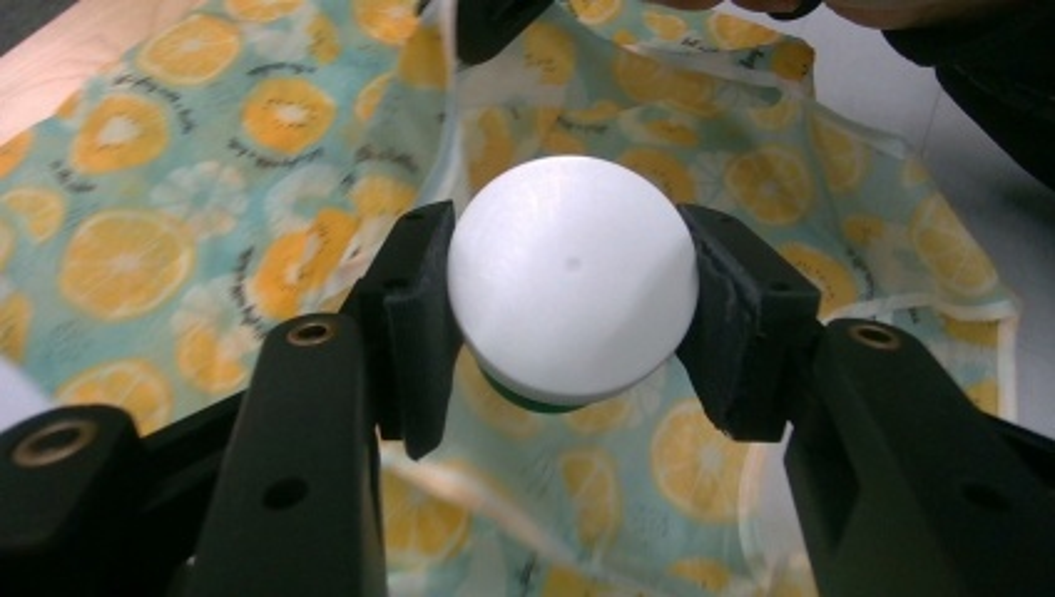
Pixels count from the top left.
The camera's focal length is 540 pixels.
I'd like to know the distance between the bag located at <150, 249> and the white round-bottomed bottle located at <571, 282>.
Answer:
24.2 centimeters
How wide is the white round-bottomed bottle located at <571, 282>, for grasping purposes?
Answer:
3.9 centimeters
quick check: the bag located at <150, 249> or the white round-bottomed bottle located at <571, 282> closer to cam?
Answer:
the white round-bottomed bottle
